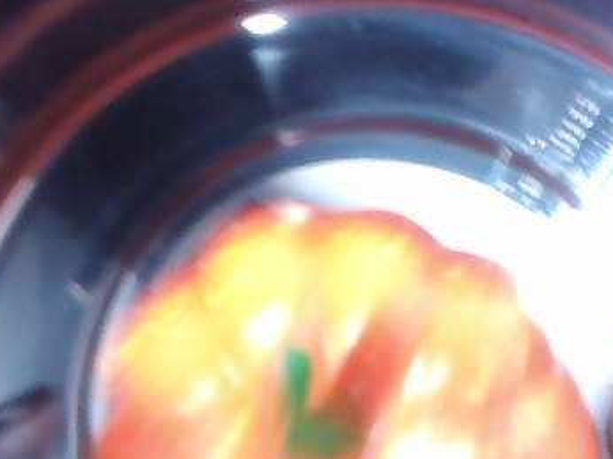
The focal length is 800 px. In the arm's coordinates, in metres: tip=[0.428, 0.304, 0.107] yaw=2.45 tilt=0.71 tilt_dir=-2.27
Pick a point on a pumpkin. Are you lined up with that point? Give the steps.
Pumpkin: at (346, 440)
Where the gripper would land if lowered vertically: (332, 405)
Offset right in the picture ~ 0.001 m
Offset up in the picture ~ -0.008 m
Picture right, in the arm's axes = (cos(yaw), sin(yaw)) = (cos(2.45), sin(2.45)) = (-0.770, 0.638)
Picture up, in the arm's axes = (-sin(yaw), cos(yaw)) = (-0.638, -0.770)
Move = offset right * picture right + offset up * picture up = 0.001 * (-0.770, 0.638) + (-0.008) * (-0.638, -0.770) = (0.004, 0.007) m
Goal = tip + move = (0.428, 0.304) + (0.004, 0.007) = (0.432, 0.311) m
Length of the move = sqrt(0.004**2 + 0.007**2) = 0.008 m
Lined up (within 0.02 m)? 0.008 < 0.02, so yes
